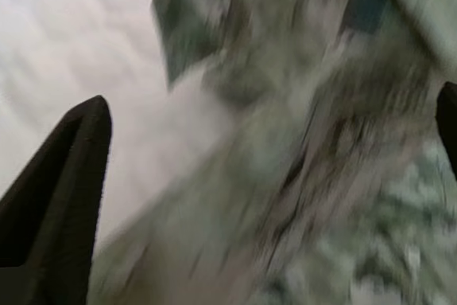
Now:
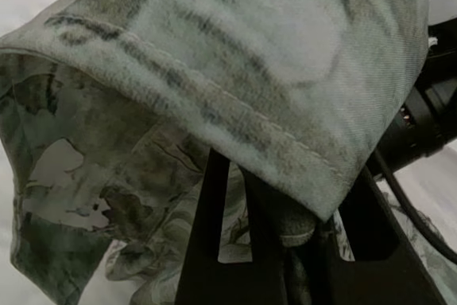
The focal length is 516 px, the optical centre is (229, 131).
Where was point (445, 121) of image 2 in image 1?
moved
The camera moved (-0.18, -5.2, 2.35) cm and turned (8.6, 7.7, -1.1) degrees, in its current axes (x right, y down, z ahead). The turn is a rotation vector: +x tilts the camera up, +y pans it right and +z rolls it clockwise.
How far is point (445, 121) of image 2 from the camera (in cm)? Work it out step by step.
Same point in image 1: it moved, so can't triangulate
Depth by eye ~ 27.3 cm
